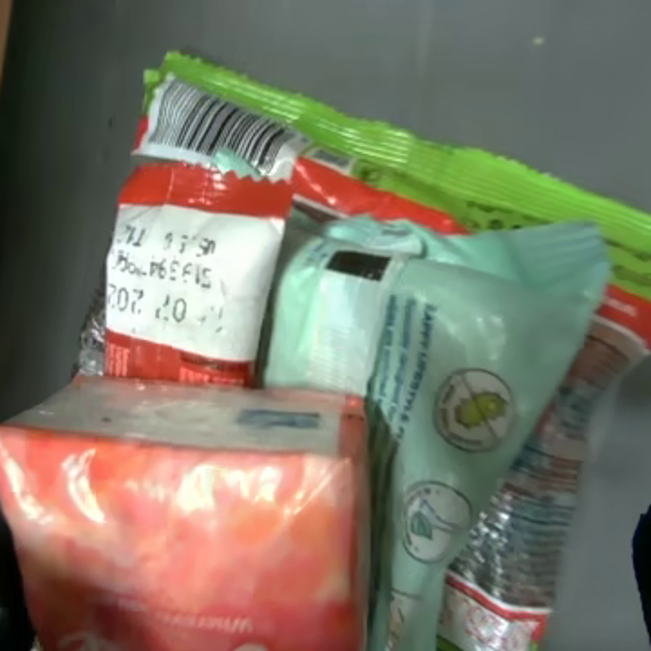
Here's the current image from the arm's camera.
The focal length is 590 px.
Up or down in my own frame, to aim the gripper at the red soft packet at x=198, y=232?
up

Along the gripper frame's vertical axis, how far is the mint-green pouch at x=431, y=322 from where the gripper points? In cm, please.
up 3.2

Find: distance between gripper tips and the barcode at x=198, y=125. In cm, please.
9.4

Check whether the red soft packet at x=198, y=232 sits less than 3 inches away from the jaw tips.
yep

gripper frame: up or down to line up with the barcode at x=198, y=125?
up

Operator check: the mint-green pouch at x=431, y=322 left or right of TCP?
right

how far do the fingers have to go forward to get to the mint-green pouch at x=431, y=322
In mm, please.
13

